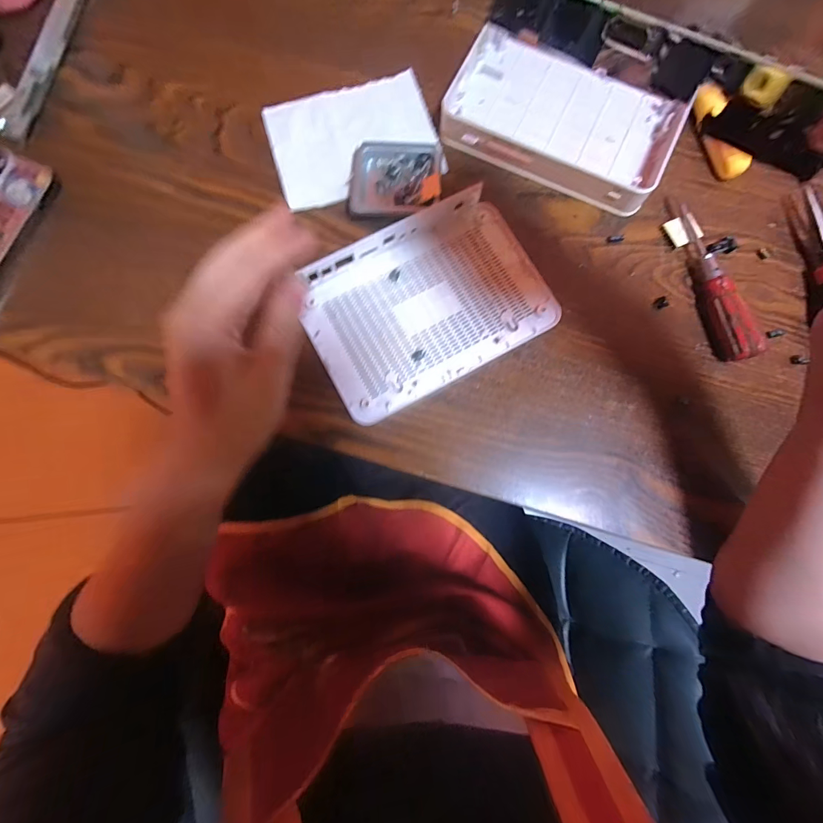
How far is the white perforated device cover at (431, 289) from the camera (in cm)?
29.1
